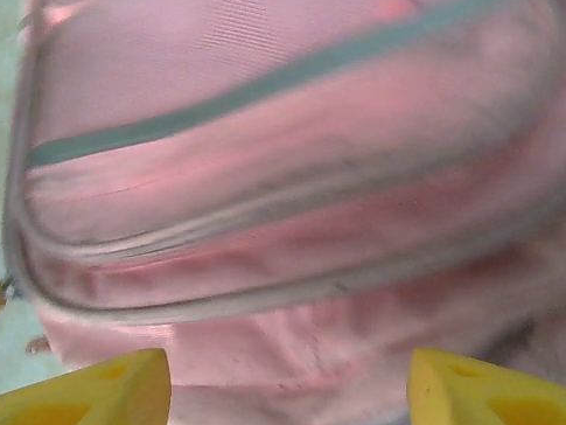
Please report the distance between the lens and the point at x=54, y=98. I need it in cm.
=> About 21.8cm.
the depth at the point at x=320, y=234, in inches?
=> The camera is 6.6in from the point at x=320, y=234.
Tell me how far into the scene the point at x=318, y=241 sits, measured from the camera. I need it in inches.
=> Depth: 6.6in.
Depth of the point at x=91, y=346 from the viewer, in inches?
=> About 7.9in from the camera.
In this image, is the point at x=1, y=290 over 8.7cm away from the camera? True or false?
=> true
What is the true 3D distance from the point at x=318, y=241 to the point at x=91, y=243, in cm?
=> Best guess: 9.1cm.
